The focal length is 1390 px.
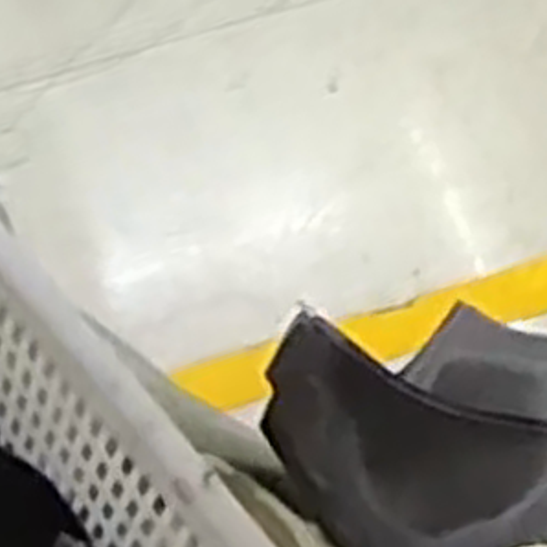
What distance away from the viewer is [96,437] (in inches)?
29.38

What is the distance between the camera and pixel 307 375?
60.3 centimetres

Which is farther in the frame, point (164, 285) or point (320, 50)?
point (320, 50)

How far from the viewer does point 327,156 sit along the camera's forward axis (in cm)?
150.4

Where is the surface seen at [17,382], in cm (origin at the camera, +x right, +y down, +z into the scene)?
(-14.4, 6.2, 79.0)

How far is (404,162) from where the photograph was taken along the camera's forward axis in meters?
1.491

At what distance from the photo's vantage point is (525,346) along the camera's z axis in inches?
23.76

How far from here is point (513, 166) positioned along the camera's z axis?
1.482 m

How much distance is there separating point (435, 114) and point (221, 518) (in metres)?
0.915

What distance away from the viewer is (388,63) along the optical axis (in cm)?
157.9

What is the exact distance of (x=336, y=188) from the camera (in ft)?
4.849

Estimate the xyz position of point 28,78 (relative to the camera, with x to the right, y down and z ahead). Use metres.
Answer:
(-0.276, -0.220, 1.597)

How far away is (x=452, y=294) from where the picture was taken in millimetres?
1385

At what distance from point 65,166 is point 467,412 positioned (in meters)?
0.994

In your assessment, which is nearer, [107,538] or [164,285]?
[107,538]

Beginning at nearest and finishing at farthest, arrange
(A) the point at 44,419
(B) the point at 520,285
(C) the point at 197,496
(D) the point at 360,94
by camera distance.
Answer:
(C) the point at 197,496 → (A) the point at 44,419 → (B) the point at 520,285 → (D) the point at 360,94

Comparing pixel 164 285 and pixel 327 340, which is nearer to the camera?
pixel 327 340

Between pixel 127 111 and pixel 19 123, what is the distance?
0.390 ft

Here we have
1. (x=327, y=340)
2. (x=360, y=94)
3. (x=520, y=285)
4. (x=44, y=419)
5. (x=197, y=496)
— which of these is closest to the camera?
(x=327, y=340)

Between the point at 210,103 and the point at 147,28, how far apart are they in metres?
0.140

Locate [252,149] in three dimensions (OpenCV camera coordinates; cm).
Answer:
(-2.2, -13.4, 152.2)

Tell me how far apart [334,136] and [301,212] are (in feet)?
0.357

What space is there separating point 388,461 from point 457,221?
881 mm
